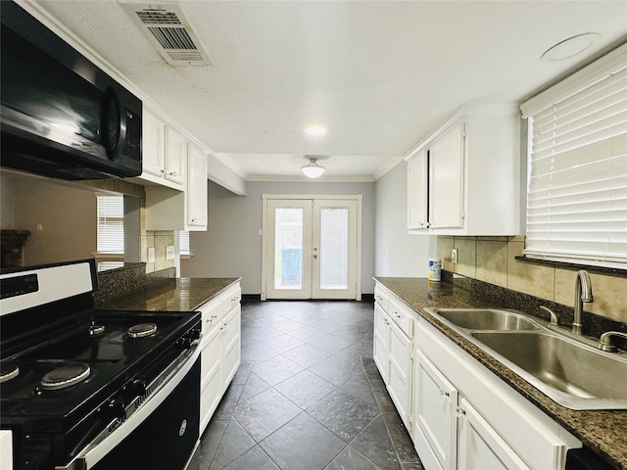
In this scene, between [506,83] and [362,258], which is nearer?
[506,83]

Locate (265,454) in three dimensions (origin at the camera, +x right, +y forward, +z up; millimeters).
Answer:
(-292, 1755, -1350)

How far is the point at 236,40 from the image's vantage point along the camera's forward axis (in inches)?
47.9

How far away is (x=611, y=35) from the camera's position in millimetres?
1175

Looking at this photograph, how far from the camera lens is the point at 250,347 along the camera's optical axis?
3.37 metres

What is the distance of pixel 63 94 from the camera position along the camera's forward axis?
1050 millimetres

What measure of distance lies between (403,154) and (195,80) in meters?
2.08

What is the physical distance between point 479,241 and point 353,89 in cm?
149

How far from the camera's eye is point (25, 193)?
4.15 feet

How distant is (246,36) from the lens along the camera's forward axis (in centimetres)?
119

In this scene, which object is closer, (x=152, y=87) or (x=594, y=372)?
(x=594, y=372)

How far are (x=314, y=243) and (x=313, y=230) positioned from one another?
250 mm

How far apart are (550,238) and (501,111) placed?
2.71 feet

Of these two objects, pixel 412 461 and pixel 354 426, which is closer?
pixel 412 461

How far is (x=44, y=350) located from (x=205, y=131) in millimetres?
1786

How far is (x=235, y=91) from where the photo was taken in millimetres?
1660

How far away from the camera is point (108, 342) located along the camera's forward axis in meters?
1.25

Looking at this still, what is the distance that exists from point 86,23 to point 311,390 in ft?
8.85

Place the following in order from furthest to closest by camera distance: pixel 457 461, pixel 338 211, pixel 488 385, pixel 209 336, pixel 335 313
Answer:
pixel 338 211
pixel 335 313
pixel 209 336
pixel 457 461
pixel 488 385

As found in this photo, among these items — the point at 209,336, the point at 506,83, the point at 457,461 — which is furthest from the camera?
the point at 209,336

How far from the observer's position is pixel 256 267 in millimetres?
5613

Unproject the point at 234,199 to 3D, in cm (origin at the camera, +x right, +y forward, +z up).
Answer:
(-153, 556, 70)

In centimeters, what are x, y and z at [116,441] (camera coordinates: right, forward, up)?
(-63, 92, -66)
